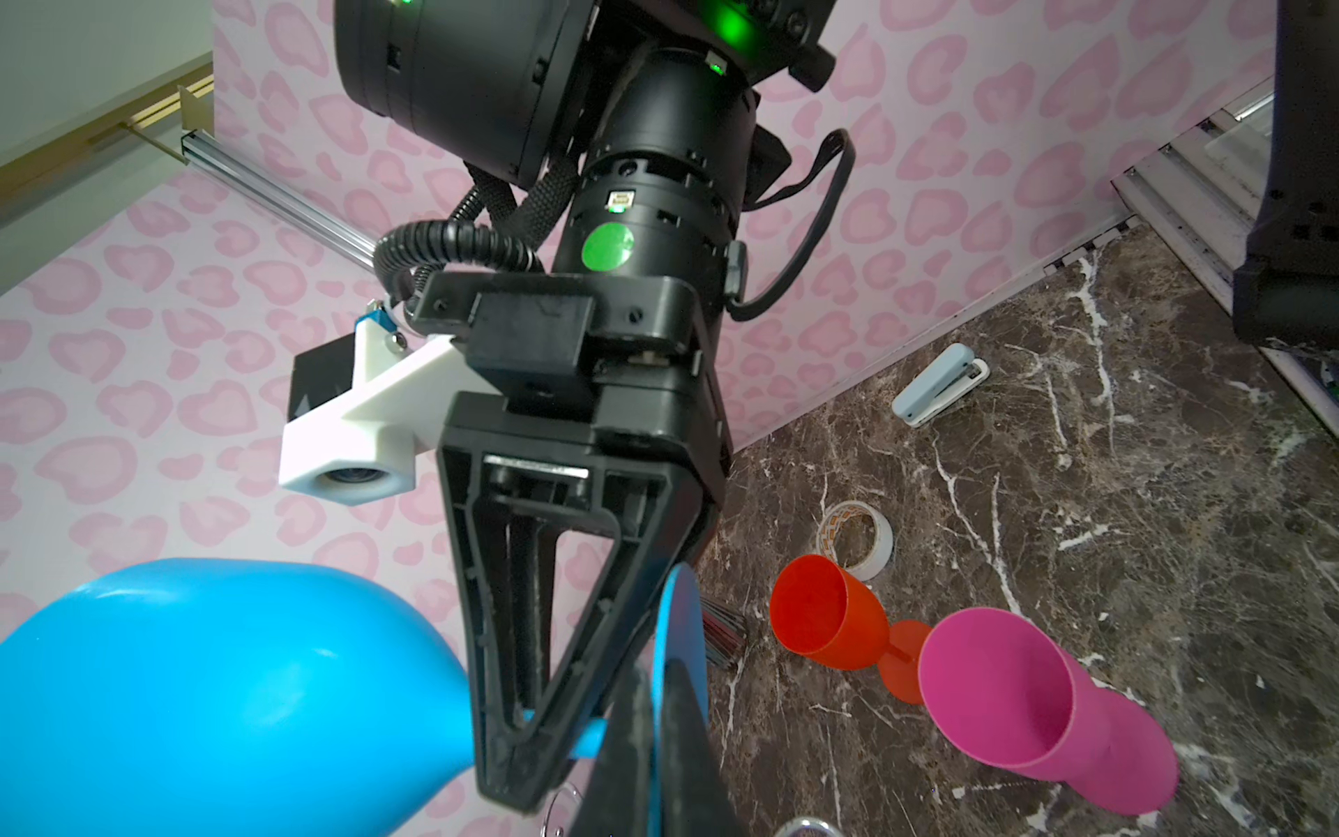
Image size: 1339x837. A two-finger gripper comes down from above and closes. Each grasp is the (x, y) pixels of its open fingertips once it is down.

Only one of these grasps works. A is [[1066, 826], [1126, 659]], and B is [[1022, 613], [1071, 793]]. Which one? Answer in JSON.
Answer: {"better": "B", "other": "slips"}

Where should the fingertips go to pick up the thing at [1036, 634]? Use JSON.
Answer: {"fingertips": [[1018, 781], [1064, 642]]}

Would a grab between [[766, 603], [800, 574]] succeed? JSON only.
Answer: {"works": false, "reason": "finger_hits_object"}

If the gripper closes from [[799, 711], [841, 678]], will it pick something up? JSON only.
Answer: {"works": false, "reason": "finger_hits_object"}

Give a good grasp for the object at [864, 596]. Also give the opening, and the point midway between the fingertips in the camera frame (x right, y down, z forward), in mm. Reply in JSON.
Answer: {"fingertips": [[810, 665], [845, 563]], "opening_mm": 90, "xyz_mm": [159, 165, 424]}

